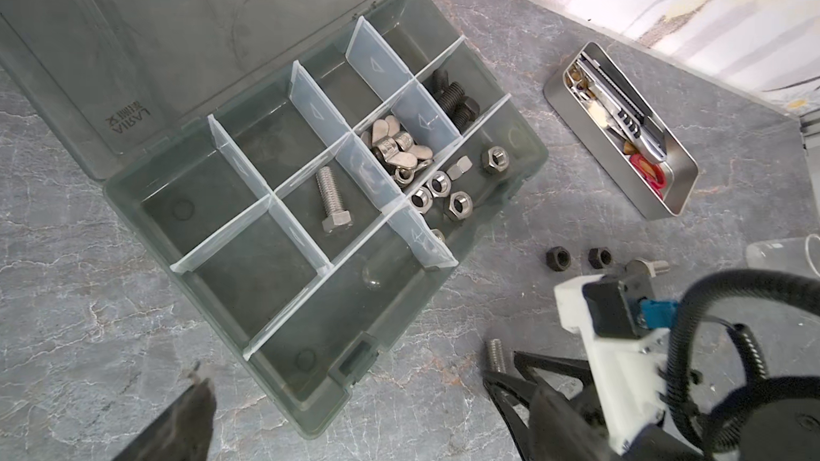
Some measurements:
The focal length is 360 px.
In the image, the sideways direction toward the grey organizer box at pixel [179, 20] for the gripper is left.
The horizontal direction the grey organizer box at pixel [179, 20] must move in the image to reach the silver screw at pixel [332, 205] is right.
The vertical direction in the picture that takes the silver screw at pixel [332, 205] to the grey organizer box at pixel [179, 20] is up.
